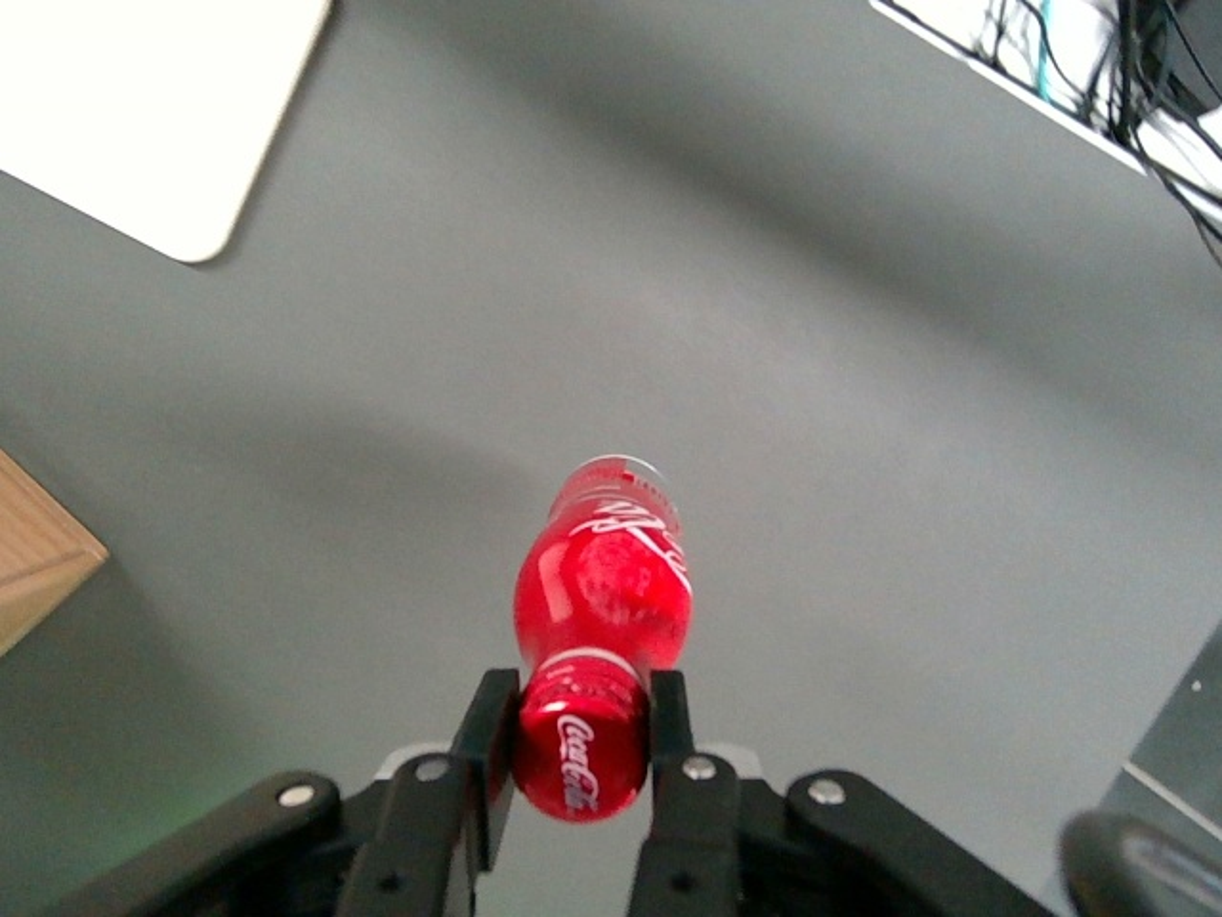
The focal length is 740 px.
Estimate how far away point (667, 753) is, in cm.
11.6
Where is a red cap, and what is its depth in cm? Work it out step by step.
Position in the image: (583, 717)
Edges: (580, 648), (580, 820)
Size in the image = 820 - 648 = 172 px
Actual size ~ 3.0 cm
Depth = focal length * actual size / size in the image = 740 * 3.0 / 172 = 12.9 cm
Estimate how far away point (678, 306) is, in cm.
62.8
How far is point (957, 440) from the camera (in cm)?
65.6
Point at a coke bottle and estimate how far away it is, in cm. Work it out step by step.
Position in the image: (604, 591)
Edges: (518, 639), (684, 639)
Size in the image = 684 - 518 = 166 px
Actual size ~ 4.2 cm
Depth = focal length * actual size / size in the image = 740 * 4.2 / 166 = 18.7 cm
